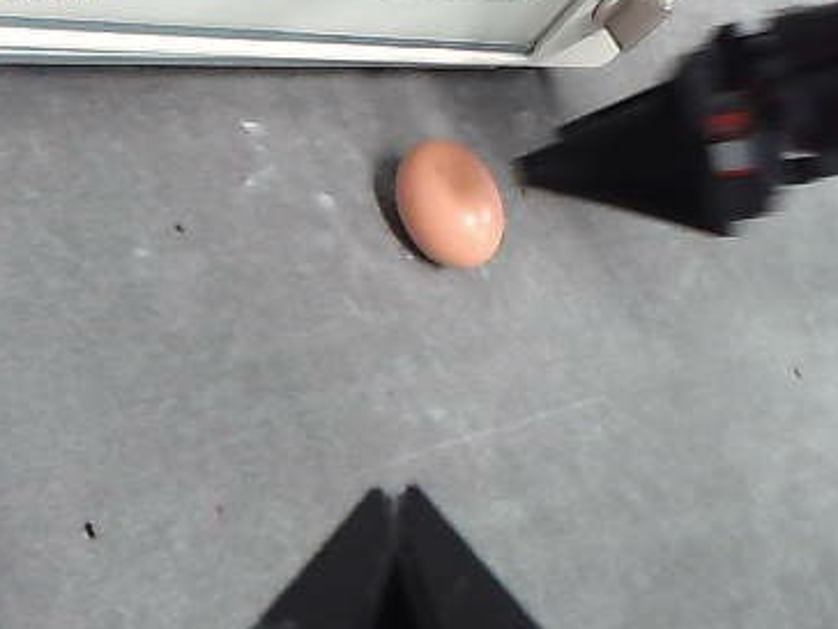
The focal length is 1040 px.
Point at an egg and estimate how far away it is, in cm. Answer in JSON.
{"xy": [450, 199], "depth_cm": 45.6}
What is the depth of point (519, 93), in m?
0.569
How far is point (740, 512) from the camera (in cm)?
48.5
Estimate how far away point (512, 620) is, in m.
0.087
